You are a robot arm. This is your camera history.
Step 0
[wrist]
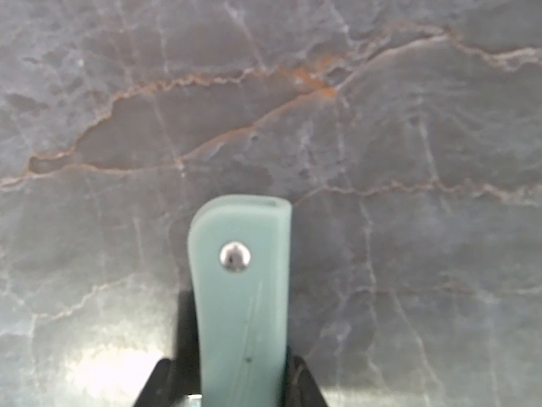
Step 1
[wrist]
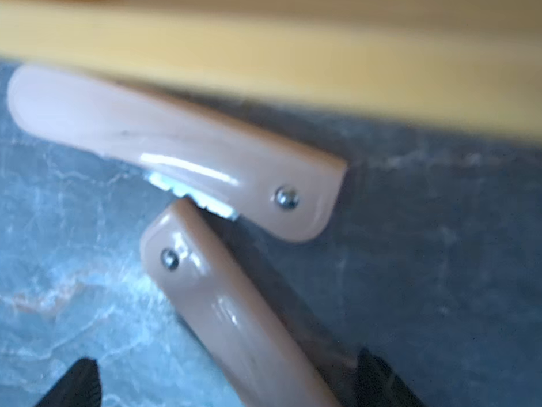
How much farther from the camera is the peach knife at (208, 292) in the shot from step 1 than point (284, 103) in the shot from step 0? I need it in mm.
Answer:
21 millimetres
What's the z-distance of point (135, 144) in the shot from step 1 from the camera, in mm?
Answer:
99 millimetres
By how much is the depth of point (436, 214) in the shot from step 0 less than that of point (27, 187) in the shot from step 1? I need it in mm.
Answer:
28 millimetres
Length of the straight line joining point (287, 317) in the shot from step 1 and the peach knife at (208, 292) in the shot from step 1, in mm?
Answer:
22 millimetres
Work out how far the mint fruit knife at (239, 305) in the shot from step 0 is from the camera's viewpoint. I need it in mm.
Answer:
90 millimetres
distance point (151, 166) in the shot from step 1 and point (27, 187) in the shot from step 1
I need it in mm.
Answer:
53 millimetres
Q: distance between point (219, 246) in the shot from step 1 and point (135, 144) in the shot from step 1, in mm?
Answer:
34 millimetres
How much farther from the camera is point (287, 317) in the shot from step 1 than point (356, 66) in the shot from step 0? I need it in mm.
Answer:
24 millimetres
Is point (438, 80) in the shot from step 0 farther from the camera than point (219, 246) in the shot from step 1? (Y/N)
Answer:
N
